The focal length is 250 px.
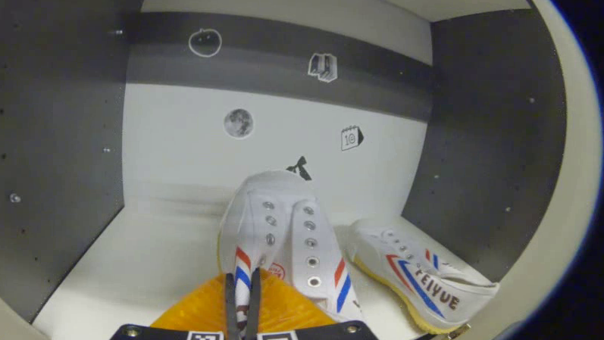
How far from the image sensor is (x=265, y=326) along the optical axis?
0.07 meters

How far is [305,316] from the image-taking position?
8.4 cm

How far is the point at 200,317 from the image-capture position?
0.07 meters

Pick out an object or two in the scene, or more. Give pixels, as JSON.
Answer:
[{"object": "shoe cabinet", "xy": [7, 123]}]

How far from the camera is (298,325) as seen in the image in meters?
0.08

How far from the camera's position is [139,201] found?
27.1 cm
